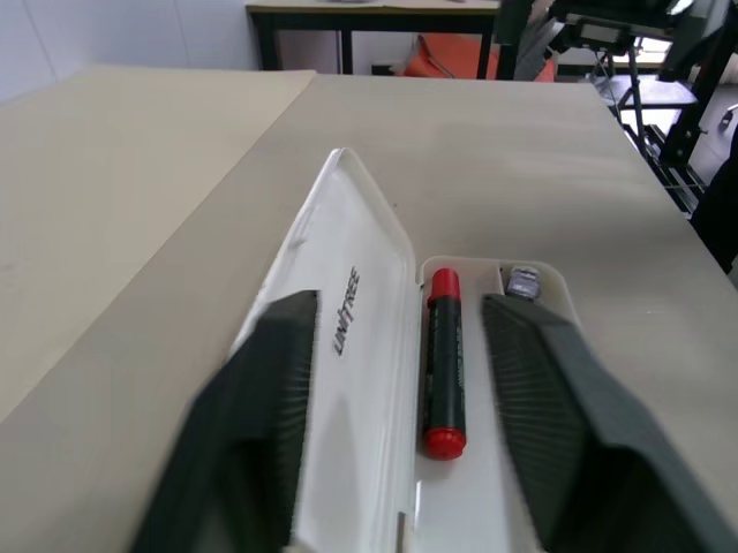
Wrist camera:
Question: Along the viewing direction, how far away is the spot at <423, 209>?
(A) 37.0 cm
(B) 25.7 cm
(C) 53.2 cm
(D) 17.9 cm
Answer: A

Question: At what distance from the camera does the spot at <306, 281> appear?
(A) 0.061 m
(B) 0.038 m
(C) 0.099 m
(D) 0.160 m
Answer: D

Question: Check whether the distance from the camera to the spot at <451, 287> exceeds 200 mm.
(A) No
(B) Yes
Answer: B

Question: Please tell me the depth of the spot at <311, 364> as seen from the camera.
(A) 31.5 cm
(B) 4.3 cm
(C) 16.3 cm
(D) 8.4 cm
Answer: D

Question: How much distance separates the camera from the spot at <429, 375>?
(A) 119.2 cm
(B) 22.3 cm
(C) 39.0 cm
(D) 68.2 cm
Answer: B

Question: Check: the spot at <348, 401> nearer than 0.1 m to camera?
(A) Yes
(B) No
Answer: B

